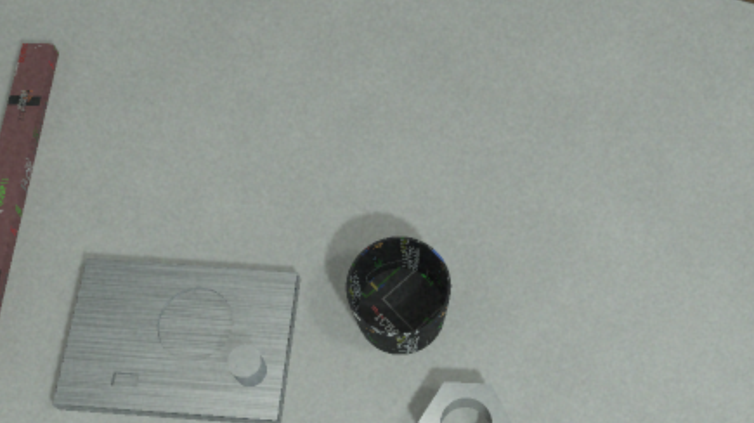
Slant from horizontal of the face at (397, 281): 0 deg
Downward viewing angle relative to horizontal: 67 deg
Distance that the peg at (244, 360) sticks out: 2 centimetres
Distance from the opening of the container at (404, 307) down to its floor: 4 centimetres
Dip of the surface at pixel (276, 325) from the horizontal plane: 0 deg
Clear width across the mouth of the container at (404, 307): 5 centimetres
